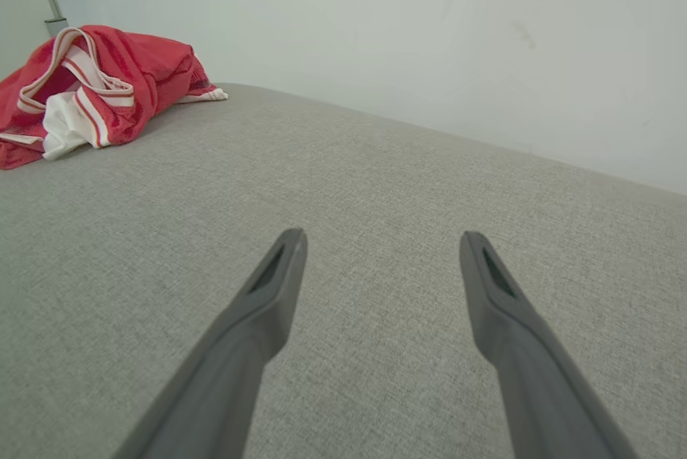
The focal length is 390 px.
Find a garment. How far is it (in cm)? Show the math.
Location: (103, 77)
Edge pixels: (62, 30), (114, 144)
Size in pixels = sqrt((114 - 62)^2 + (144 - 30)^2) = 125 px
Real size: about 11.7 cm
Distance = focal length * real size / size in pixels = 390 * 11.7 / 125 = 36.5 cm
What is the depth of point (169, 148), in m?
0.35
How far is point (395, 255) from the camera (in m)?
0.23
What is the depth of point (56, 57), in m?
0.34
